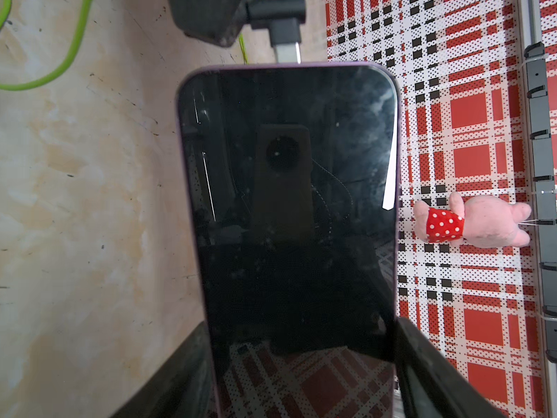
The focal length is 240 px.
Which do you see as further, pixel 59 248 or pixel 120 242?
pixel 120 242

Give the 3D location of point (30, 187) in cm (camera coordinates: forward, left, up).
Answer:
(16.1, 15.1, 1.3)

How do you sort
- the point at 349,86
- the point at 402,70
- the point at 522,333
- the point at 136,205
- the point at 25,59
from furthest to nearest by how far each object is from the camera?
the point at 402,70
the point at 522,333
the point at 136,205
the point at 25,59
the point at 349,86

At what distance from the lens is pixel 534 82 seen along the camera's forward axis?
432 mm

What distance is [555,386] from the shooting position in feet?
1.350

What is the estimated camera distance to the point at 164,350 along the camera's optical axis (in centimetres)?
22.8

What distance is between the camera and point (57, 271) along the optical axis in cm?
17.1

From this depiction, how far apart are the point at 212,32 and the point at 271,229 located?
0.061 m

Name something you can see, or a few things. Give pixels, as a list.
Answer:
- held phone (290, 217)

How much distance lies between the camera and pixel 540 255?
419mm

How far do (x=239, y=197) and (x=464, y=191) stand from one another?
63.9 centimetres

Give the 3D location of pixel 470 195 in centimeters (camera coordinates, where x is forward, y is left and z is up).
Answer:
(51.7, -45.9, 3.0)

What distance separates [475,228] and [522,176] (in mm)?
182

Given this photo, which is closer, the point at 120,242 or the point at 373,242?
the point at 373,242

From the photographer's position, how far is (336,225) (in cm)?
8.4

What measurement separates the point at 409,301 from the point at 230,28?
68.4cm

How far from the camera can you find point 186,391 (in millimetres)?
80

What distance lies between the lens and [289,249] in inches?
3.41
